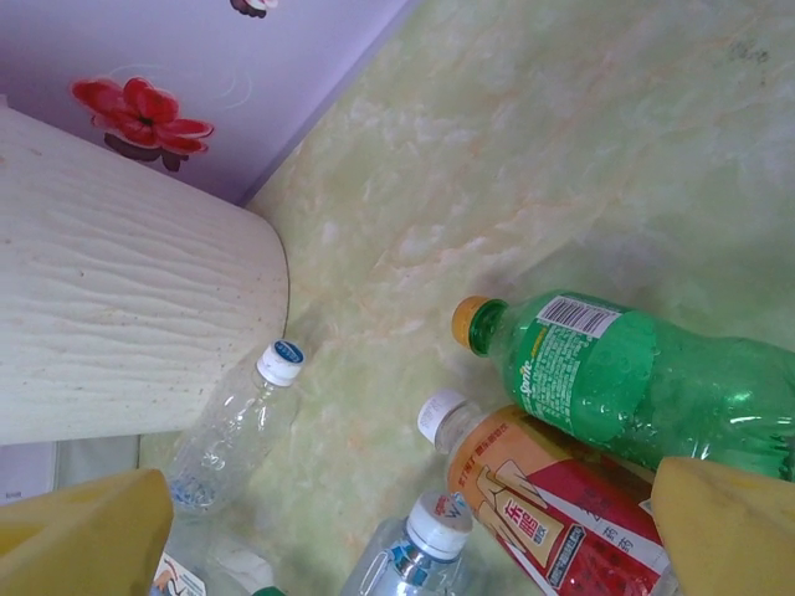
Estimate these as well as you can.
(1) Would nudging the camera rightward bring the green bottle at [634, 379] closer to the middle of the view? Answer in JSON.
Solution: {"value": "yes"}
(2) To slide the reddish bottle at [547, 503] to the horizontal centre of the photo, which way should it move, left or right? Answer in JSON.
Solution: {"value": "left"}
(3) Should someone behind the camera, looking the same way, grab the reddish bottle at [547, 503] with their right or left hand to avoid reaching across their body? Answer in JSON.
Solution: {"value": "right"}
